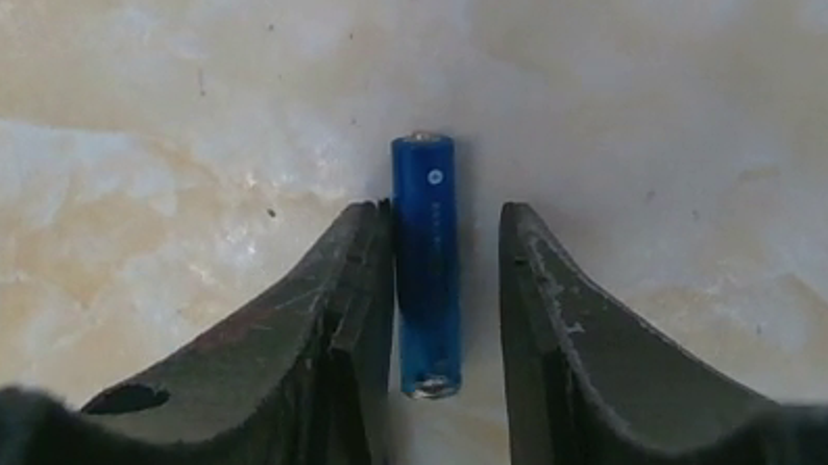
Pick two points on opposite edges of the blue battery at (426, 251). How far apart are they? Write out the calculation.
Physical size ≈ 4.5 cm
Opposite edges: (421, 132), (433, 396)
Size in the image = √((433 - 421)² + (396 - 132)²) = 264 px
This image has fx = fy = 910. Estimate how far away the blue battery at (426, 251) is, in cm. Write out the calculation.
Depth = focal length · physical size / size in the image = 910 · 4.5 / 264 = 15.5 cm
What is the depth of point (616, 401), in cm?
7.2
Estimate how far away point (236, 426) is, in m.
0.06
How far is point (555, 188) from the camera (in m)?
0.15
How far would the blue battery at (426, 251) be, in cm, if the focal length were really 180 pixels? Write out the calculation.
Depth = focal length · physical size / size in the image = 180 · 4.5 / 264 = 3.1 cm
